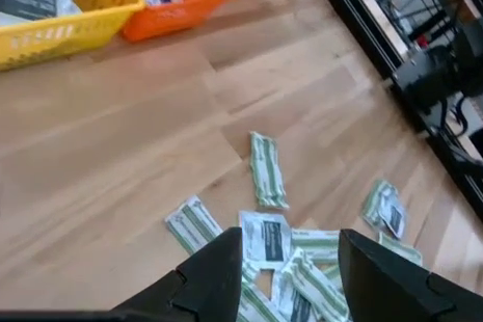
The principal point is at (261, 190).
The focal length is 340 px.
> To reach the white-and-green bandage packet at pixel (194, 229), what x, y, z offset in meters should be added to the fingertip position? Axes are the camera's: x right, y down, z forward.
-0.064, 0.013, 0.165
